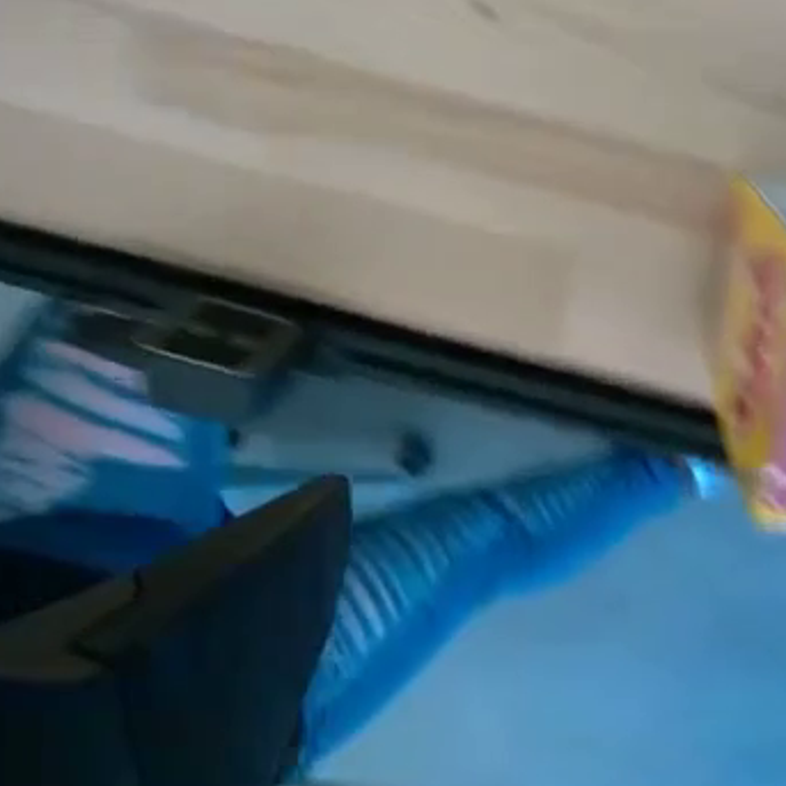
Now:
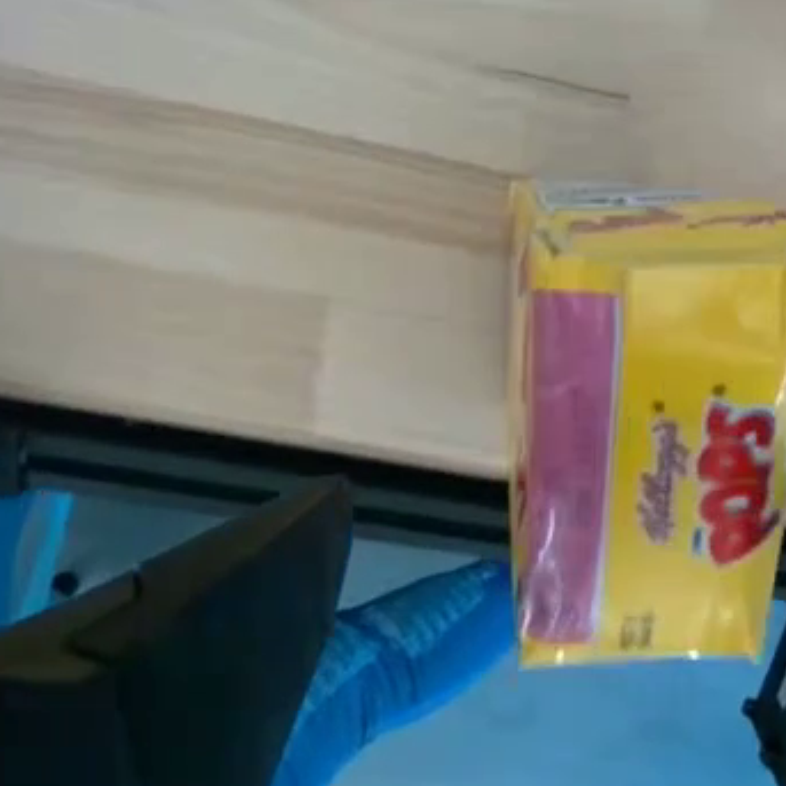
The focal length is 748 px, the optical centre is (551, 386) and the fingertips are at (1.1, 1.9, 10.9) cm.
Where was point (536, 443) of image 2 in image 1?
[782, 397]
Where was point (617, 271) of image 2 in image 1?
out of view
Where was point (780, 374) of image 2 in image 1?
out of view
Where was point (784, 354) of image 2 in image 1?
out of view
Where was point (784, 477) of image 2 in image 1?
out of view
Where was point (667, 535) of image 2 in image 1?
out of view
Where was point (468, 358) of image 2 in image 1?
[678, 307]
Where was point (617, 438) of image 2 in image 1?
out of view
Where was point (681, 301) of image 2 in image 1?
out of view
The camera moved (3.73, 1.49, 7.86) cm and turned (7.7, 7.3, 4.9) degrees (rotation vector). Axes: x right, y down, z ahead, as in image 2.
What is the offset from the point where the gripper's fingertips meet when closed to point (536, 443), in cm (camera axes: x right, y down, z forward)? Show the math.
Match in image 1: (782, 397)
Lens distortion: small
Without the rotation = (782, 397) rotated by (-7.7, -7.3, -4.9) degrees = (687, 481)
Disparity in x = 687 − 536 = 151 px
Pixels from centre = 687 − 551 = 136 px
Depth = (focal length × move right − pixels from centre × move ahead) ÷ disparity = (748 × 3.73 − 136 × 7.86) ÷ 151 = (2790.04 − 1068.96) ÷ 151 = 1721.08 ÷ 151 = 11.4 cm
Right of the camera = (x − centre x) × depth ÷ focal length = (536 − 551) × 11.4 ÷ 748 = -0.2 cm
Down from the camera = (y − centre y) × depth ÷ focal length = (443 − 386) × 11.4 ÷ 748 = 0.9 cm
From the fingertips = (right, down, depth) − fingertips = (-0.2, 0.9, 11.4) − (1.1, 1.9, 10.9) = (-1.3, -1.0, 0.5) cm
Between the fingers? maybe
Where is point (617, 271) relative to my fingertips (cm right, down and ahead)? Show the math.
Match in image 1: out of view, so can't triangulate
Depth by eye ≈ 9.6 cm
Right of the camera = (x − centre x) × depth ÷ focal length = (617 − 551) × 9.6 ÷ 748 = 0.8 cm
Down from the camera = (y − centre y) × depth ÷ focal length = (271 − 386) × 9.6 ÷ 748 = -1.5 cm
From the fingertips = (right, down, depth) − fingertips = (0.8, -1.5, 9.6) − (1.1, 1.9, 10.9) = (-0.3, -3.4, -1.3) cm
Between the fingers? no
